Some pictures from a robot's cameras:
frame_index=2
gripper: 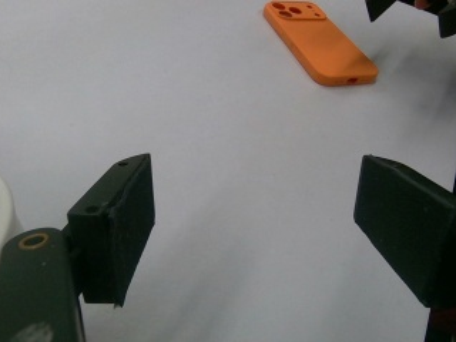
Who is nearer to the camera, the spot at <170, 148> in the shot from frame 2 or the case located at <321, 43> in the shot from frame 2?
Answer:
The spot at <170, 148> in the shot from frame 2
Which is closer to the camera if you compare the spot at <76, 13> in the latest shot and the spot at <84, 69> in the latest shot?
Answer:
The spot at <84, 69> in the latest shot
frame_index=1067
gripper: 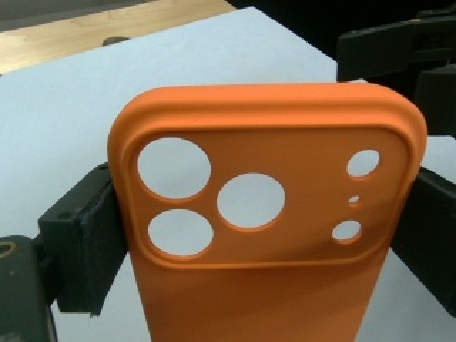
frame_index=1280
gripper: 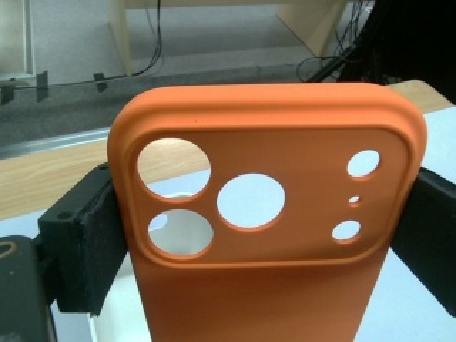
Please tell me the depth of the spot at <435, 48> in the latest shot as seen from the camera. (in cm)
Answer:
Approx. 123.4 cm
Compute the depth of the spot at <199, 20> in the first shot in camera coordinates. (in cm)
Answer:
Approx. 34.1 cm
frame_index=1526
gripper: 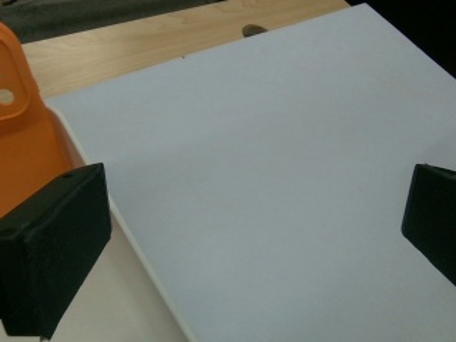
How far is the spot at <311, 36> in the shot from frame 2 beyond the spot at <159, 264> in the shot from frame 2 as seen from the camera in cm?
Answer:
Approx. 17.3 cm
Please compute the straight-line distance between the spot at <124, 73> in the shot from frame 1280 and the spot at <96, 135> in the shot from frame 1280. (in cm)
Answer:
Approx. 47.4 cm
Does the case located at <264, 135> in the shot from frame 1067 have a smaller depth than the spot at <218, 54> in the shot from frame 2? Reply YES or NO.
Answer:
YES
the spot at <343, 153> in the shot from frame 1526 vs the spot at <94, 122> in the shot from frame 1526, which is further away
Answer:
The spot at <343, 153> in the shot from frame 1526
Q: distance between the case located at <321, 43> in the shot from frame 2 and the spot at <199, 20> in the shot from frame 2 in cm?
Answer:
Approx. 13.6 cm
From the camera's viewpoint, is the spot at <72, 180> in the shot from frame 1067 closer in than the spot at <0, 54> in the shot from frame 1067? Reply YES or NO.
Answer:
YES
